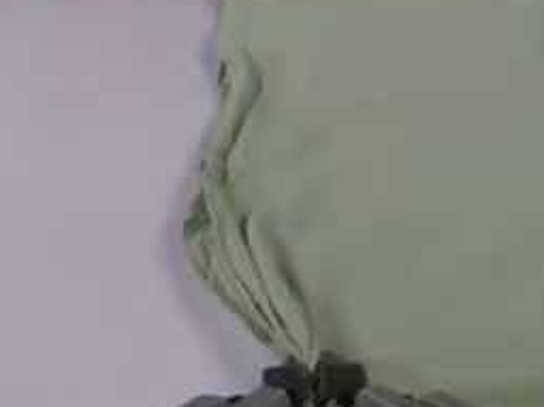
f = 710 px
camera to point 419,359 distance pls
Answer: About 27 cm
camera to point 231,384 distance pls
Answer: About 26 cm
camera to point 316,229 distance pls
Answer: About 33 cm
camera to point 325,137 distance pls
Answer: About 39 cm
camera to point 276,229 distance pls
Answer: About 33 cm
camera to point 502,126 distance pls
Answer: About 40 cm
